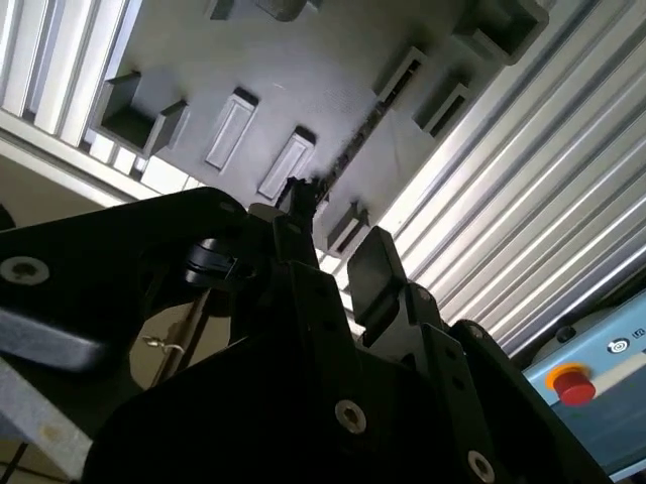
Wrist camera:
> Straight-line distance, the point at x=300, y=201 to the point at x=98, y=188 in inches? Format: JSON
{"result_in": 10}
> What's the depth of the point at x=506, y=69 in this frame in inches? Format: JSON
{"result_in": 10}
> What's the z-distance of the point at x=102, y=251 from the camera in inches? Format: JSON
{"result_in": 3}
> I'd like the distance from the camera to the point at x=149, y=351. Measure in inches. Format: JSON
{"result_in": 20}
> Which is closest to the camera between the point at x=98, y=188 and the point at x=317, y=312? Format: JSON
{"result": "point at x=317, y=312"}
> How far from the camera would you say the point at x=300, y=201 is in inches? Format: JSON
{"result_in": 5}
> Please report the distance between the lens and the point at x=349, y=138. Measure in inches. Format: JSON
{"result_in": 11}
